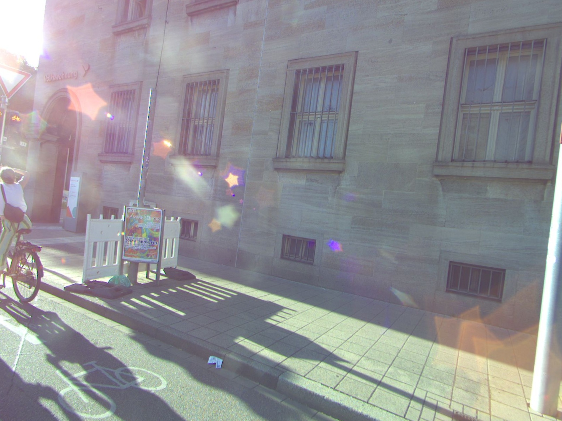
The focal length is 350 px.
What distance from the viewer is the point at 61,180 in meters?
14.2

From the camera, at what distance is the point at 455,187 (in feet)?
20.4

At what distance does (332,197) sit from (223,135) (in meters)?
3.33

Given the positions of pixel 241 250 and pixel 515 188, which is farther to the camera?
pixel 241 250

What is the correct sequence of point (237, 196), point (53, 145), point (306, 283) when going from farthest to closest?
point (53, 145) → point (237, 196) → point (306, 283)

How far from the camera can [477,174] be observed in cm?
597

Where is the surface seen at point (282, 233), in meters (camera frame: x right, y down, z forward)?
(0.03, 0.50, 7.80)

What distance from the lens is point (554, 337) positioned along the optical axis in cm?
535

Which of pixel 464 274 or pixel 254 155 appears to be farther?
pixel 254 155

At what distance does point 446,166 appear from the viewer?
6.20 metres

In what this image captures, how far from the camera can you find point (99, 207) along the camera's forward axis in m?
11.1

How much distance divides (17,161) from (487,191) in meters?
42.9

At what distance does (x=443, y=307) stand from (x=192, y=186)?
646 cm

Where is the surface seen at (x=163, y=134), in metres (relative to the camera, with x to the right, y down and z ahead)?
(-3.41, -2.11, 9.93)

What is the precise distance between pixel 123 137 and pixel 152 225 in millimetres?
6823

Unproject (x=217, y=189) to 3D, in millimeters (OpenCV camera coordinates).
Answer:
(-1626, -521, 8775)

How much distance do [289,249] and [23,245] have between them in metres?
4.98

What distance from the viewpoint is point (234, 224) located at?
333 inches

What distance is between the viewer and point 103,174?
11143mm

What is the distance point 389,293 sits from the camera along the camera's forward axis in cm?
656

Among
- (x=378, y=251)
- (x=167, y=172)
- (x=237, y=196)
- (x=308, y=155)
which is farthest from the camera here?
(x=167, y=172)

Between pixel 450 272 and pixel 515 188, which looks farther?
pixel 450 272

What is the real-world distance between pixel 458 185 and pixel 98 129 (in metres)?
10.8
